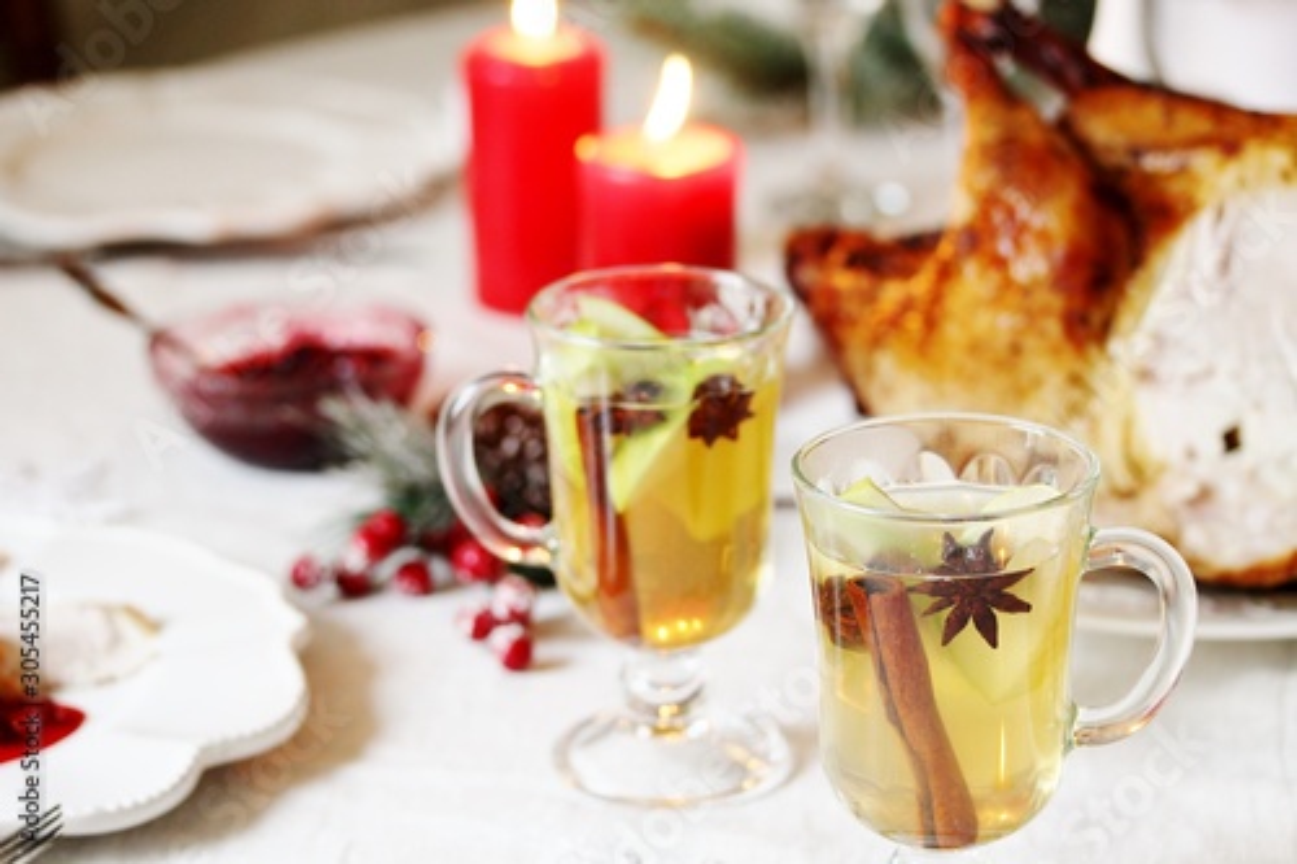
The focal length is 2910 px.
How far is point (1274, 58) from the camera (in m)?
0.94
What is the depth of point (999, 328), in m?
0.94
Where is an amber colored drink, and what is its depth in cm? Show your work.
Position in the image: (948, 668)
Edges: (932, 847), (961, 483)
Size in the image = √((961 - 932)² + (847 - 483)²) = 365 px
Actual size ≈ 9.3 cm
Distance = focal length · actual size / size in the image = 2910 · 9.3 / 365 = 74.1 cm
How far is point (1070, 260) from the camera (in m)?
0.93
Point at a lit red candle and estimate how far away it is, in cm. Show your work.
Position in the image: (660, 185)
Edges: (634, 263), (688, 63)
Size in the image = √((688 - 634)² + (263 - 63)²) = 207 px
Actual size ≈ 8.0 cm
Distance = focal length · actual size / size in the image = 2910 · 8.0 / 207 = 112.5 cm
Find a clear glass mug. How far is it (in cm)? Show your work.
Position in the image: (647, 504)
Edges: (631, 271), (667, 805)
Size in the image = √((667 - 631)² + (805 - 271)²) = 535 px
Actual size ≈ 15.4 cm
Distance = focal length · actual size / size in the image = 2910 · 15.4 / 535 = 83.8 cm
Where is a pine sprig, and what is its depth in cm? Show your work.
Position in the image: (392, 457)
Edges: (346, 398), (450, 525)
Size in the image = √((450 - 346)² + (525 - 398)²) = 164 px
Actual size ≈ 5.5 cm
Distance = focal length · actual size / size in the image = 2910 · 5.5 / 164 = 97.6 cm
